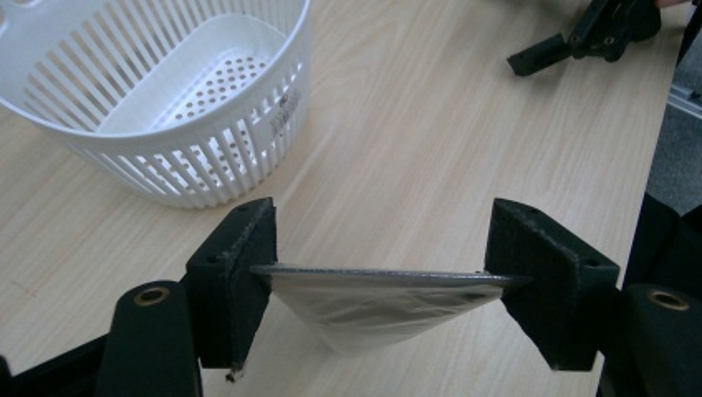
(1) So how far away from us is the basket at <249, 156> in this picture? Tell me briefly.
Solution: 20.1 cm, roughly.
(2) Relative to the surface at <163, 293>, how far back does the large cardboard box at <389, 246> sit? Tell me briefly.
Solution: I don't see any large cardboard box in this image.
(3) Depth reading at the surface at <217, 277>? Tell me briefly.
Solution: Looks like 6.8 cm.
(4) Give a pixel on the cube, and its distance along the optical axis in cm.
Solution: I can't see the cube here.
